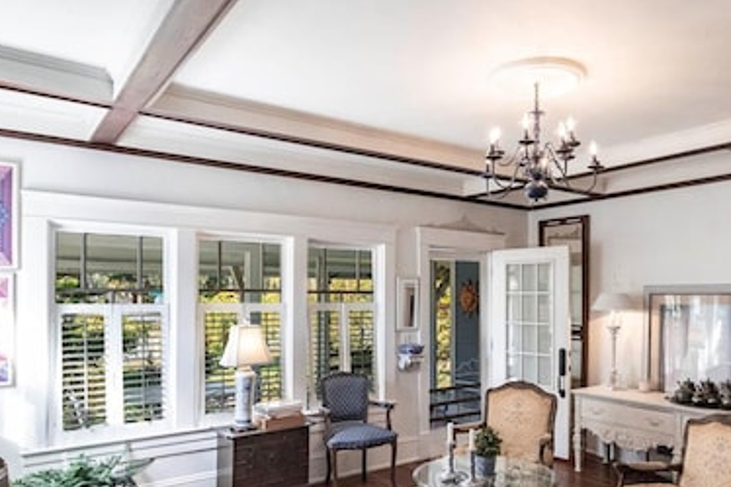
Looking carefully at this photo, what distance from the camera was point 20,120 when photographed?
3.94 metres

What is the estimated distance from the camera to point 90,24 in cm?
280

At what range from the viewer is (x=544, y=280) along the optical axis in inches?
217

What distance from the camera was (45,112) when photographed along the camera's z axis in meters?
3.91

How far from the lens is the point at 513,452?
3.83 metres

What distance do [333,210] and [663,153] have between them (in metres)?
2.68

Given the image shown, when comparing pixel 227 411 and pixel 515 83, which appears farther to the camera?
pixel 227 411

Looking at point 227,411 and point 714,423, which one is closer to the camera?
point 714,423

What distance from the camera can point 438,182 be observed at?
557cm

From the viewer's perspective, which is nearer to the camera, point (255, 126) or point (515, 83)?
point (515, 83)

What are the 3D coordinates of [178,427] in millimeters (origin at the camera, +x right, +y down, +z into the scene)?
(-1342, 1352, 4269)

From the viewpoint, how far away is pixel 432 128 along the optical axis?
165 inches

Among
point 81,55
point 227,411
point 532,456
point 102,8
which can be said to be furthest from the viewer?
point 227,411

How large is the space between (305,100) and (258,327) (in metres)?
1.66

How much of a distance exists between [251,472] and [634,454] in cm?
336

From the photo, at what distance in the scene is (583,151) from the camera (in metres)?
4.76

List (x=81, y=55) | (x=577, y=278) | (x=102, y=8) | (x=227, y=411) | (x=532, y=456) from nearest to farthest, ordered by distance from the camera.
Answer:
(x=102, y=8)
(x=81, y=55)
(x=532, y=456)
(x=227, y=411)
(x=577, y=278)

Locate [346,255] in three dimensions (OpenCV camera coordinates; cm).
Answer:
(-15, 12, 532)

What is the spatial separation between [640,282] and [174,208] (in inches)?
158

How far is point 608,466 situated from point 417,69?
3.91 metres

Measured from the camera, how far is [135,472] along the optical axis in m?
3.85

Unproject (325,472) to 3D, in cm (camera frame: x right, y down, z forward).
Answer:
(-32, 192, 474)

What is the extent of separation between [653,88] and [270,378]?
3502 mm
